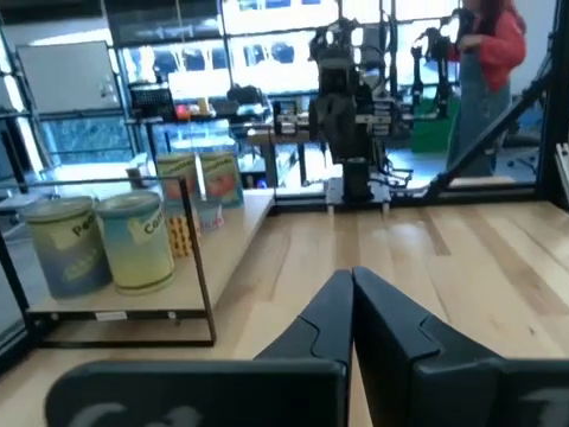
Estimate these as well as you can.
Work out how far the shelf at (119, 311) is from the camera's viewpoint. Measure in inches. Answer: 16.1
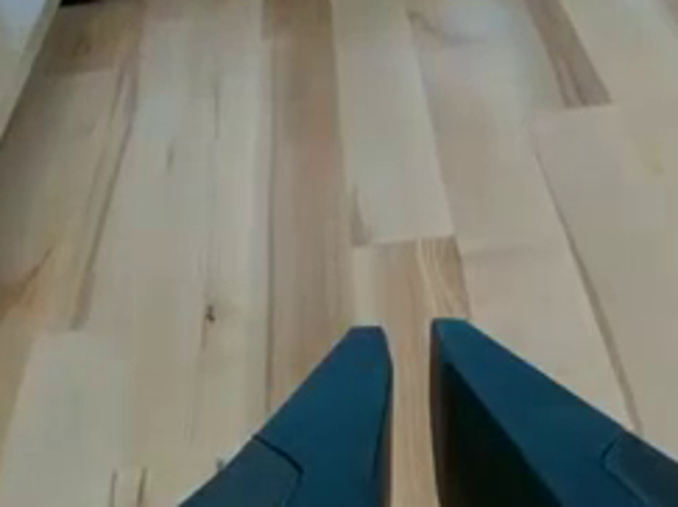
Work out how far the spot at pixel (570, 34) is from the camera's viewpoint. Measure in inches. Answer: 19.4
